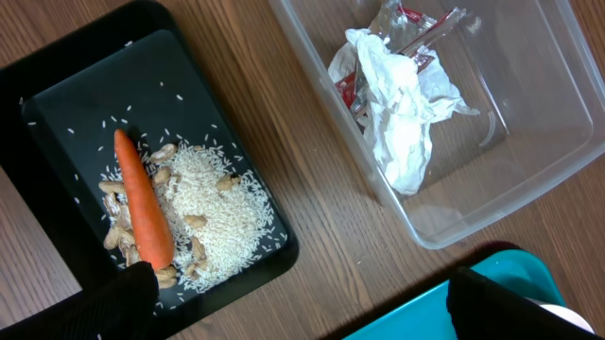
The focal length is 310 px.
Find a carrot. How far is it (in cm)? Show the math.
Pixel: (152, 232)
Opposite edges: (123, 131), (162, 269)
Size in the image = sqrt((162 - 123)^2 + (269 - 131)^2) = 143 px
Actual size ≈ 13.4 cm
Depth = focal length * actual size / size in the image = 310 * 13.4 / 143 = 29.0 cm
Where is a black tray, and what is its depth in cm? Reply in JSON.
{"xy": [93, 75], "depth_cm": 29.2}
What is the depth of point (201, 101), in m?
0.301
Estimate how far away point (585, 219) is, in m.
0.342
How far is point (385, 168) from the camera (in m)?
0.285
